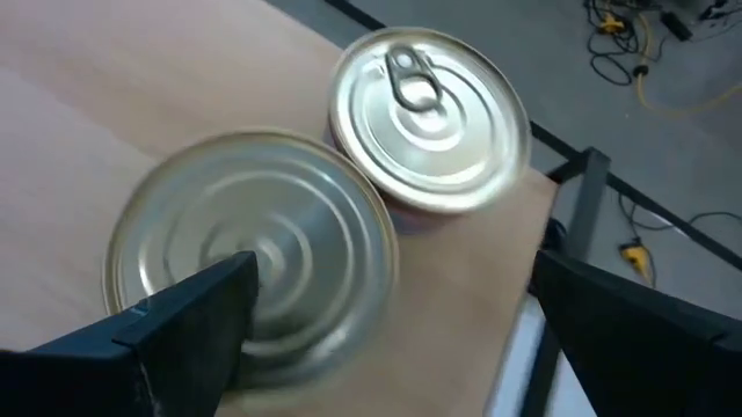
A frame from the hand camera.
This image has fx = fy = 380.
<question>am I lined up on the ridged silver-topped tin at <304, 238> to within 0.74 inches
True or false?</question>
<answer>false</answer>
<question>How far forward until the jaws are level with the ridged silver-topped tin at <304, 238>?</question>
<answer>Approximately 0.6 inches.</answer>
